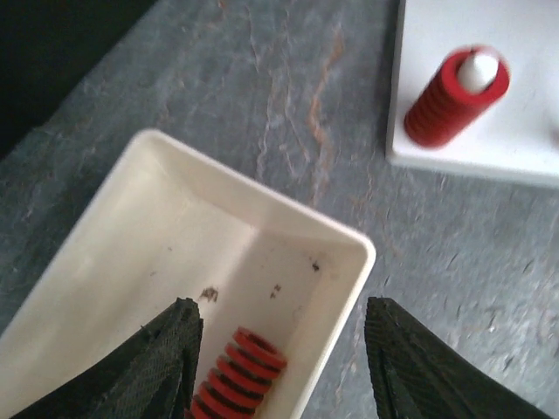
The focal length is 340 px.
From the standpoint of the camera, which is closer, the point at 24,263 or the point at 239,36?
the point at 24,263

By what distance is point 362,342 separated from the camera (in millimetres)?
186

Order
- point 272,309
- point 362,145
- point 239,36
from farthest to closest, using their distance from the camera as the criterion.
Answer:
point 239,36
point 362,145
point 272,309

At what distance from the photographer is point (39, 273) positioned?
20.0cm

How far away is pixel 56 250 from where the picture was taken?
20.3 centimetres

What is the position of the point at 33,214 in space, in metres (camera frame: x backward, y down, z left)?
(-0.208, 0.001, 0.156)

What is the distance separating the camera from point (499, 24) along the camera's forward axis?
21.5 cm

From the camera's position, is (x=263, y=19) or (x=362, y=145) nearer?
(x=362, y=145)

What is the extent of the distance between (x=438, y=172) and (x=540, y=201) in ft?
0.205

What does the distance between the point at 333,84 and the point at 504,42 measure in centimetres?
11.0

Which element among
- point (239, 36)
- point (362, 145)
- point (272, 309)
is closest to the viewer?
point (272, 309)

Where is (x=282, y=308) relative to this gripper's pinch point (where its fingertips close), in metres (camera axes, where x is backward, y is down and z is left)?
(-0.095, 0.020, 0.002)

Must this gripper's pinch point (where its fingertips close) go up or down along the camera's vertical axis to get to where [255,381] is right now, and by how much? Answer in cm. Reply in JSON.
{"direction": "down", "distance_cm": 4.4}

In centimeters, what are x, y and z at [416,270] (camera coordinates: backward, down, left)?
(-19.4, 3.2, -7.5)

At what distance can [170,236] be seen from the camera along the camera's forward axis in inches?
7.92

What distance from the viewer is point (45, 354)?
15.4 centimetres

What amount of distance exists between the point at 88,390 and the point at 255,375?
115 millimetres

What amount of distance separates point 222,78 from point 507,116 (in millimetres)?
180

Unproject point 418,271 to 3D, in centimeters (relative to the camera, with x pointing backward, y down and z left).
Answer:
(-19.4, 3.3, -7.6)

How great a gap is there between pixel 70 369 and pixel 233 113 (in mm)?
172

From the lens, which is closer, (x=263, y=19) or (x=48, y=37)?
(x=48, y=37)

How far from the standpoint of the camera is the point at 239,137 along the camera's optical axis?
21.6 cm

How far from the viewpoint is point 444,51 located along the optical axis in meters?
0.211

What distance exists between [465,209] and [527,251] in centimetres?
4.2

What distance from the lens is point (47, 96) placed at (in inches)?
8.45

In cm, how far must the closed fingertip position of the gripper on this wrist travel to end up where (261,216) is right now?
8.1

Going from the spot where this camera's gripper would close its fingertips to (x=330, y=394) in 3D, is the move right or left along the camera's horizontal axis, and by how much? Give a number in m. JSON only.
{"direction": "right", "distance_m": 0.024}
